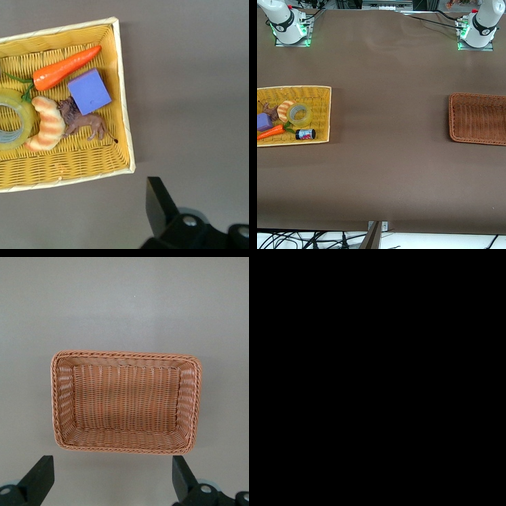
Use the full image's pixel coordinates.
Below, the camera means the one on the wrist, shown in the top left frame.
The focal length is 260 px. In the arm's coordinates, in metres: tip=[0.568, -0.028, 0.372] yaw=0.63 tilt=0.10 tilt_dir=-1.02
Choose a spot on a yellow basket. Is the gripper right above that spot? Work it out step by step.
Yellow basket: pixel (123, 93)
Spot straight below the gripper: (82, 83)
Gap right in the picture ≈ 0.071 m
Gap up in the picture ≈ -0.016 m
Picture right, in the arm's axes = (cos(yaw), sin(yaw)) = (cos(0.63), sin(0.63)) = (0.808, 0.589)
Picture up, in the arm's axes = (-sin(yaw), cos(yaw)) = (-0.589, 0.808)
Move = gap right × picture right + gap up × picture up = 0.071 × (0.808, 0.589) + (-0.016) × (-0.589, 0.808) = (0.067, 0.029) m
New position = tip + move = (0.568, -0.028) + (0.067, 0.029) = (0.635, 0.001) m
Length of the move = √(0.067² + 0.029²) = 0.073 m
Lined up (within 0.02 m)? 0.073 ≥ 0.02, so no
